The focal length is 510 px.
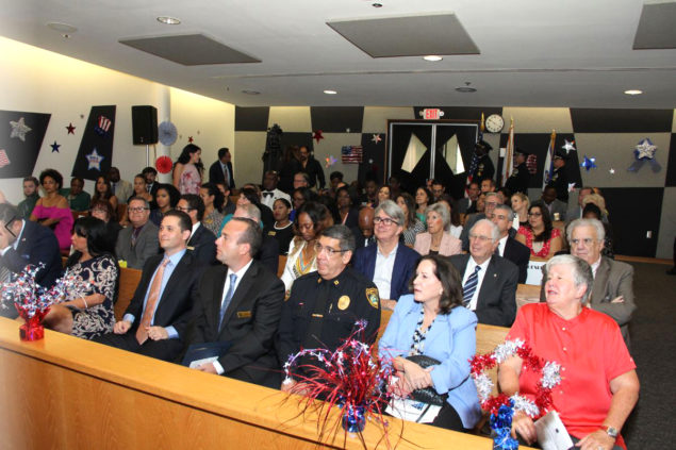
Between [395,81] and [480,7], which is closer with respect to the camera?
[480,7]

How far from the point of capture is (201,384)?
2.04 meters

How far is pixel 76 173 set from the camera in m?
8.55

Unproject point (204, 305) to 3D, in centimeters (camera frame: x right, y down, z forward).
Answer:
(-80, 49, 306)

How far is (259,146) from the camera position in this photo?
13.0 metres

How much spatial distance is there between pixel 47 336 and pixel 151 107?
7.35 m

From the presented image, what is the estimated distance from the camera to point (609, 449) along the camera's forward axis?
197 cm

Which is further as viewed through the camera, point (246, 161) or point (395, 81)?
point (246, 161)

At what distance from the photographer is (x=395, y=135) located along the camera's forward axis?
38.7 feet

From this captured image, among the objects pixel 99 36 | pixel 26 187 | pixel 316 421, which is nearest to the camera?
pixel 316 421

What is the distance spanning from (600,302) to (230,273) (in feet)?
7.78

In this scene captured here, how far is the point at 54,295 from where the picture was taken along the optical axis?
9.13 ft

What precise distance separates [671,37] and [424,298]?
12.4 ft

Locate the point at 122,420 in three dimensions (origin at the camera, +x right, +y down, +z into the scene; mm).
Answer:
(-925, 842, 2188)

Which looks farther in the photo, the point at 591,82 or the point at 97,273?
the point at 591,82

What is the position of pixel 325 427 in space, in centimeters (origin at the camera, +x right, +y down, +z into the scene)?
(-4, 70, 175)

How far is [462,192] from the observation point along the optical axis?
11.5 metres

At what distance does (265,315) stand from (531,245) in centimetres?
347

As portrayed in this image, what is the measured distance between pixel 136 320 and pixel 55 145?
5.94 metres

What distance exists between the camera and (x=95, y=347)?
239 cm

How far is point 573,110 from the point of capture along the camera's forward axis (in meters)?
10.5

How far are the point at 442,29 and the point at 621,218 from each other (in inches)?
309

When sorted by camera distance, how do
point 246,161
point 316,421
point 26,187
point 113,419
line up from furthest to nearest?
1. point 246,161
2. point 26,187
3. point 113,419
4. point 316,421
